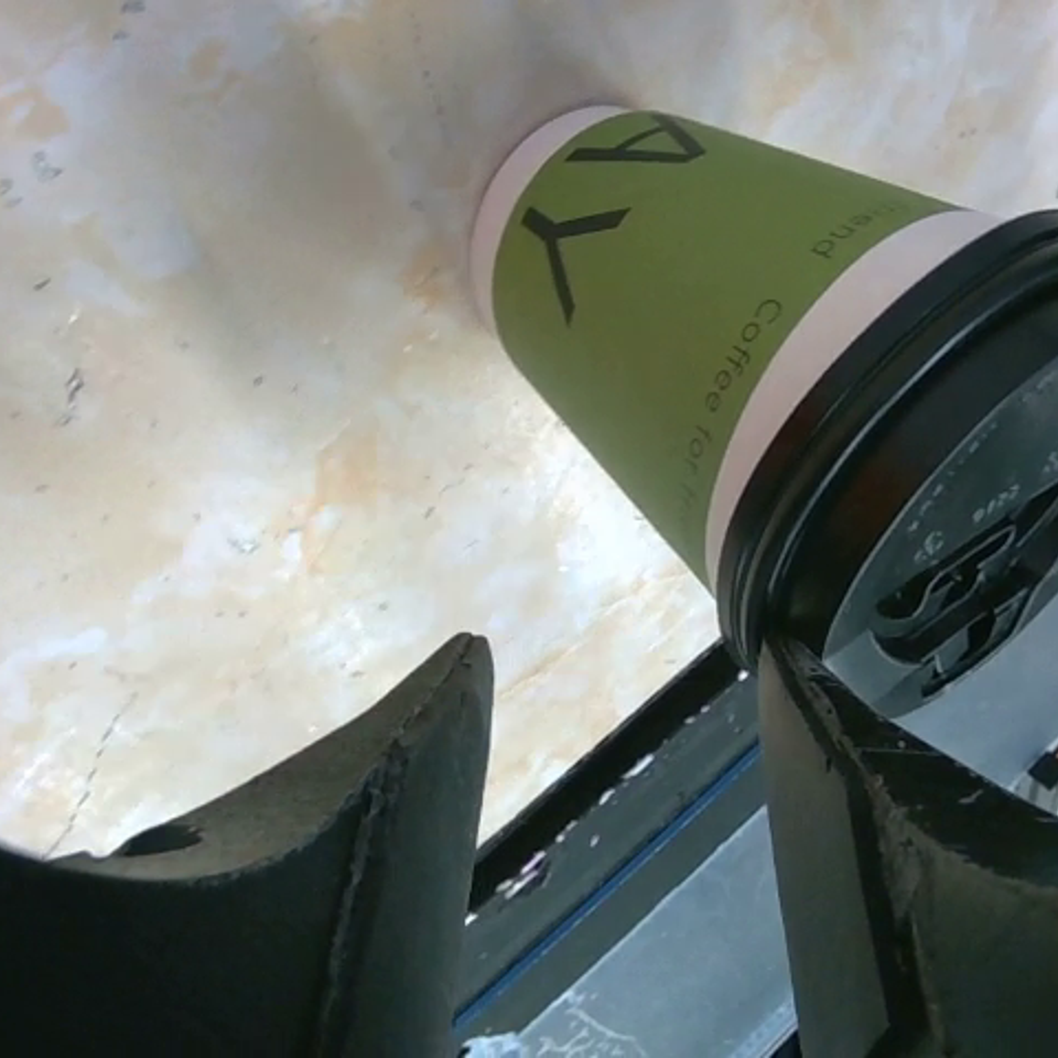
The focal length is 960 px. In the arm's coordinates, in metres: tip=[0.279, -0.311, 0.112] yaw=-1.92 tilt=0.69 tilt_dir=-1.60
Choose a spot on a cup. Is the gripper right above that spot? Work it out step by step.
Cup: at (697, 289)
Where the gripper would land: (349, 403)
Offset right in the image ≈ 0.032 m
Offset up in the image ≈ 0.045 m
Image right, in the arm's axes = (cos(yaw), sin(yaw)) = (cos(-1.92), sin(-1.92)) = (-0.342, -0.940)
Image up, in the arm's axes = (-sin(yaw), cos(yaw)) = (0.940, -0.342)
Move = offset right * image right + offset up * image up = 0.032 * (-0.342, -0.940) + 0.045 * (0.940, -0.342) = (0.031, -0.045) m
Goal = tip + move = (0.279, -0.311) + (0.031, -0.045) = (0.310, -0.356) m
Distance to move = sqrt(0.031^2 + (-0.045)^2) = 0.055 m
Lined up (within 0.02 m)? 0.055 >= 0.02, so no
